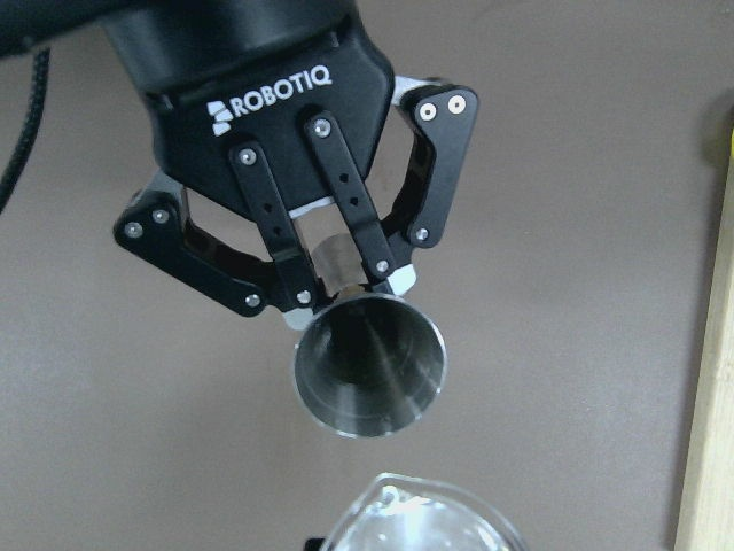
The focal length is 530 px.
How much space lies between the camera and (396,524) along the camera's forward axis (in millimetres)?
376

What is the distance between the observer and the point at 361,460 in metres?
0.374

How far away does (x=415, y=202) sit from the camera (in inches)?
7.46

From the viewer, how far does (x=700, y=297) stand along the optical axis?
1.218ft

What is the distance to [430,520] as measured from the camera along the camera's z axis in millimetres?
377

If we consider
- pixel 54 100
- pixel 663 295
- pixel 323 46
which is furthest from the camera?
pixel 663 295

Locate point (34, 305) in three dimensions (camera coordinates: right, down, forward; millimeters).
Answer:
(-224, 22, 356)

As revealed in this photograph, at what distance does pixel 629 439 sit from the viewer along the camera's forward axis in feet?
1.244

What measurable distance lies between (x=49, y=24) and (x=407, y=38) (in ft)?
1.010

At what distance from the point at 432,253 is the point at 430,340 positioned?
0.207 meters

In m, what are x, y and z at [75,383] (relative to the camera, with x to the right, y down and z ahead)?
(-0.200, 0.075, 0.362)

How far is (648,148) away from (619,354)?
0.143 meters

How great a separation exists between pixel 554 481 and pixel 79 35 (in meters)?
0.443

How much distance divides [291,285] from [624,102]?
288 mm

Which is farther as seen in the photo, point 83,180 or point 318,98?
point 83,180

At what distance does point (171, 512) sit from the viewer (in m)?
0.373

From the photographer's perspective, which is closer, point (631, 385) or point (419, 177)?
point (419, 177)

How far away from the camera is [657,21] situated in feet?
1.159

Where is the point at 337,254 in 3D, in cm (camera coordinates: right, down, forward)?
(-1.3, -0.9, 23.1)

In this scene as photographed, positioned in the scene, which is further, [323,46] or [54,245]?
[54,245]

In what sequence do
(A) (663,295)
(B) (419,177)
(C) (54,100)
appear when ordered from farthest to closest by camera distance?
1. (A) (663,295)
2. (C) (54,100)
3. (B) (419,177)

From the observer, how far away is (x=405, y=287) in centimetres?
20.2

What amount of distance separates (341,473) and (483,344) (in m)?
0.135
